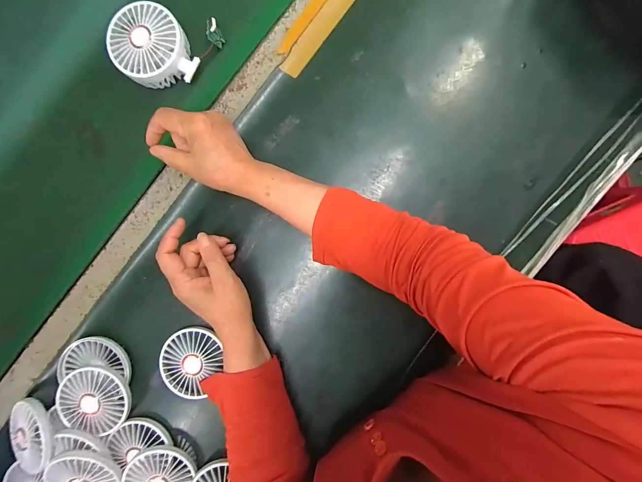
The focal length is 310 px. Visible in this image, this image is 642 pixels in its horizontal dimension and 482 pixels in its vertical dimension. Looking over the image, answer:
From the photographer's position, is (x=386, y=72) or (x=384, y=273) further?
(x=386, y=72)

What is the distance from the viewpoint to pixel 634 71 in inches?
13.97

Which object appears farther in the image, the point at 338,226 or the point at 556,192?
the point at 556,192

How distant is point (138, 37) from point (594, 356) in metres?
0.51

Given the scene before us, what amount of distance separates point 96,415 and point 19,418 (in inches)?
4.09

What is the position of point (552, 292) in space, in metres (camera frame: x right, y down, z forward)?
(0.164, 0.036, 0.221)

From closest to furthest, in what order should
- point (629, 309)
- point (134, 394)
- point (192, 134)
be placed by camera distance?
1. point (192, 134)
2. point (134, 394)
3. point (629, 309)

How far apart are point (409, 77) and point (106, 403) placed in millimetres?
559

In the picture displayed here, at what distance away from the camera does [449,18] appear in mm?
376

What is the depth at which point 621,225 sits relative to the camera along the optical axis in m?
0.59

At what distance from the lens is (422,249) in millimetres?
310

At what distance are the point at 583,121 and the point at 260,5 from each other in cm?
42.5

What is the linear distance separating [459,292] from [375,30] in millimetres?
324

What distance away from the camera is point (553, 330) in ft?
0.64

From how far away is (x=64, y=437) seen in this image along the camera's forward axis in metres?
0.39

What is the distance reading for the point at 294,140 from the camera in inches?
15.62

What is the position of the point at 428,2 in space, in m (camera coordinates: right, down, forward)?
(0.129, -0.284, 0.374)

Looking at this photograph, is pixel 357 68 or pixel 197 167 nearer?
pixel 197 167

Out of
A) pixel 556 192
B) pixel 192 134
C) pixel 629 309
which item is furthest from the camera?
pixel 629 309

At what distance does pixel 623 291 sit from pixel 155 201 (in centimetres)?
76.1

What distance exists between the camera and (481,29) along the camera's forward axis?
0.38 metres

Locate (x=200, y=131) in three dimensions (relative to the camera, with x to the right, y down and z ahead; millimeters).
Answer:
(-125, -114, 325)

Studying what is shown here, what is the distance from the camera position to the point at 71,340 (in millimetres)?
418
